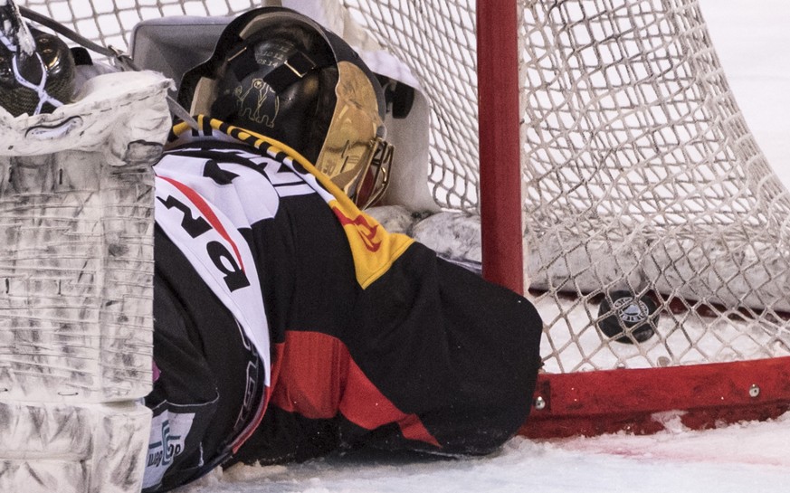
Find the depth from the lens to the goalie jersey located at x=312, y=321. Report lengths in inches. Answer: 81.6
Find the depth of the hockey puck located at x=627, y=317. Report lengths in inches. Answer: 97.6
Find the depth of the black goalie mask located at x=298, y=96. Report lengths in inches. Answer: 89.9
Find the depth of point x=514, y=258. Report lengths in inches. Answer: 89.6
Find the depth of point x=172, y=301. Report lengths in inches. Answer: 74.8
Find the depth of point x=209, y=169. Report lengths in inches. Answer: 81.9
